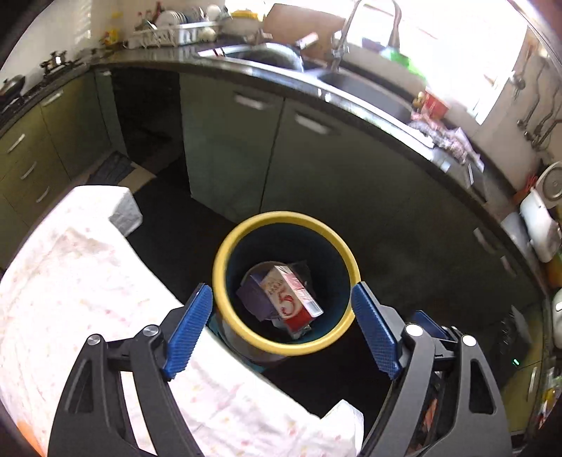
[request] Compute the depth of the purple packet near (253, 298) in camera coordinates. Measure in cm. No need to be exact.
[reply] The purple packet near (253, 298) has a depth from the camera of 39cm.
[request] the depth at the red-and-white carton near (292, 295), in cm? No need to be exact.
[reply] The distance from the camera to the red-and-white carton near (292, 295) is 36cm.
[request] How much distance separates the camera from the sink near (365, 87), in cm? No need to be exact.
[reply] From the lens, the sink near (365, 87) is about 64cm away.
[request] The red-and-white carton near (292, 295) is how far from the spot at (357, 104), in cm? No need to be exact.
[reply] The actual distance between the spot at (357, 104) and the red-and-white carton near (292, 295) is close to 47cm.
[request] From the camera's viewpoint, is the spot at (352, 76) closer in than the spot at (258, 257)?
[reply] No
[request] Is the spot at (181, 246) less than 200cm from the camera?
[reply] Yes
